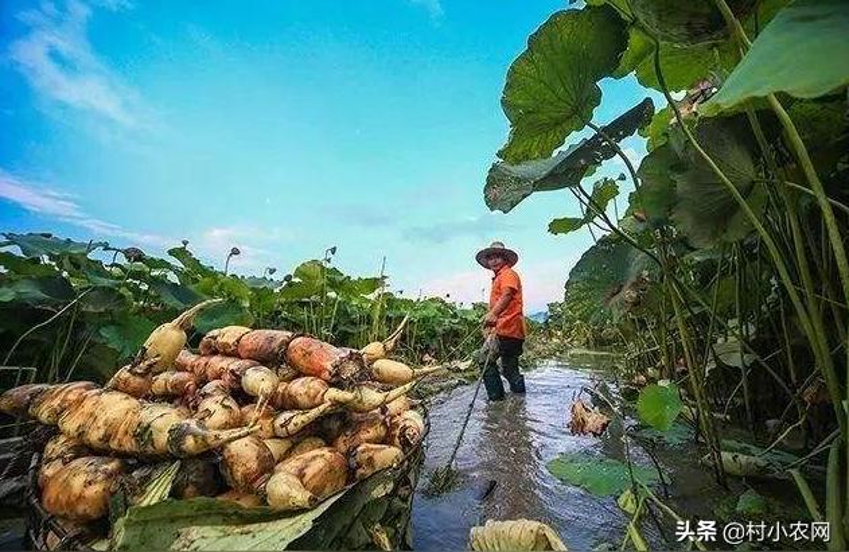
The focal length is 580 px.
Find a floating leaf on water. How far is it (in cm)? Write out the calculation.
Position in the image: (599, 473)
Endpoints: (546, 466), (657, 481)
Span in pixels = √((657 − 546)² + (481 − 466)²) = 112 px
Physical span ≈ 37.2 cm
Depth = focal length × physical span ÷ span in pixels = 580 × 37.2 ÷ 112 = 192.6 cm
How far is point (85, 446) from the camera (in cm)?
168.6
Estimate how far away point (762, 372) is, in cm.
281.5
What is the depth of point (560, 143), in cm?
230.2
